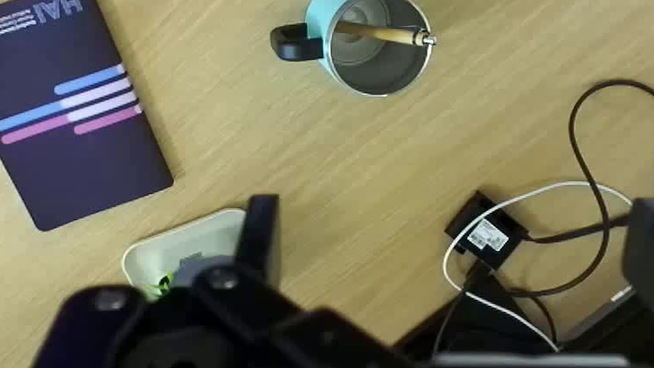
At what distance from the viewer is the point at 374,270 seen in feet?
2.421

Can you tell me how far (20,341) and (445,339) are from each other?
0.468m

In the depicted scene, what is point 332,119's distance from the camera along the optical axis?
2.142ft

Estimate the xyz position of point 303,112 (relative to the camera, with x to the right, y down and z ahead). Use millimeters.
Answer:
(-23, -73, 643)

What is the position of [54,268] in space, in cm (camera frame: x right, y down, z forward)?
(-27.2, 8.4, 65.1)

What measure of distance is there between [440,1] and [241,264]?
55.4 centimetres

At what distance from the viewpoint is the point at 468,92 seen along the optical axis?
2.207 ft

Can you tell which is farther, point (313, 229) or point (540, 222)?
point (540, 222)

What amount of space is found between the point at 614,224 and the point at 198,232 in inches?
19.74

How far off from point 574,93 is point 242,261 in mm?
655

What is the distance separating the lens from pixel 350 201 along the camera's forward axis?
69.6 centimetres

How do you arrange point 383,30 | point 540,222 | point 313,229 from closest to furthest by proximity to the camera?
point 383,30, point 313,229, point 540,222

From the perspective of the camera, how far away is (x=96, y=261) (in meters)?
0.659

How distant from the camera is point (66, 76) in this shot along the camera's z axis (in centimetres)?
56.7

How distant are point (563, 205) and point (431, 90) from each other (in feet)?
0.770

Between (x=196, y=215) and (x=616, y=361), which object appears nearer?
(x=616, y=361)

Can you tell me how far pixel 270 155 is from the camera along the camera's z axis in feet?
2.148

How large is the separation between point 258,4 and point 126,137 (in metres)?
0.176

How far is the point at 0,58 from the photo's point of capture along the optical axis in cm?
54.9

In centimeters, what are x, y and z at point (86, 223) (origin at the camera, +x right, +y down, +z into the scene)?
(-23.7, 3.8, 63.9)

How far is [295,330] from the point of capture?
9.5 cm

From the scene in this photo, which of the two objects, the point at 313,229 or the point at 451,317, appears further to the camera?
the point at 451,317

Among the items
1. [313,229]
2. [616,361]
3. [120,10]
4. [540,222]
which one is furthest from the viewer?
[540,222]
